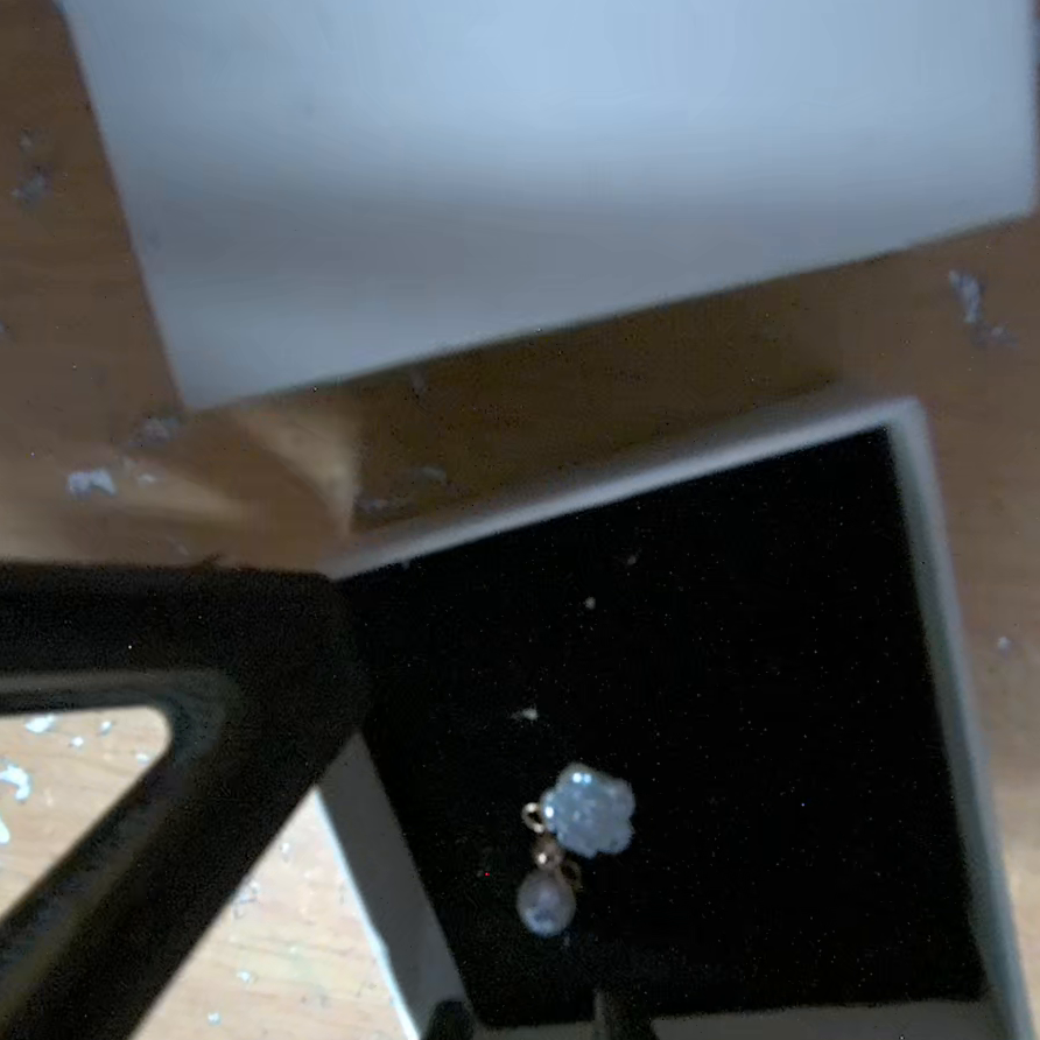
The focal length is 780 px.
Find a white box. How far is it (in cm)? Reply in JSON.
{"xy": [458, 121], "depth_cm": 6.8}
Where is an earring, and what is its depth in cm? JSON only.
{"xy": [583, 836], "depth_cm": 10.3}
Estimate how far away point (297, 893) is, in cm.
14.1
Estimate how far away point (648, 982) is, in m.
0.108
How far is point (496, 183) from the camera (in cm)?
6.8
